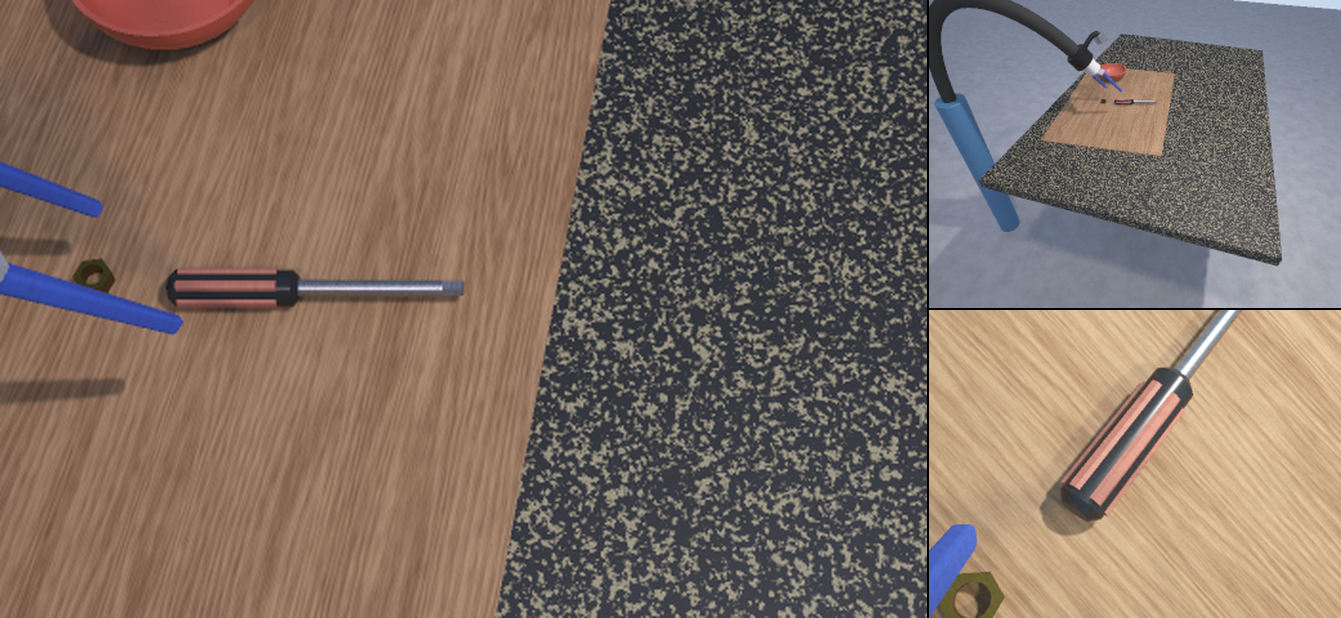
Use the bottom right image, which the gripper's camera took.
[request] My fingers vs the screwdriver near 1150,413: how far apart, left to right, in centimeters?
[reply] Left 0.8 cm
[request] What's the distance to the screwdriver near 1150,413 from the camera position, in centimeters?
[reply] 19.3 cm
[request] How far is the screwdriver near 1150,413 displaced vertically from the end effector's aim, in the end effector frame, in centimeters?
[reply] Up 0.8 cm
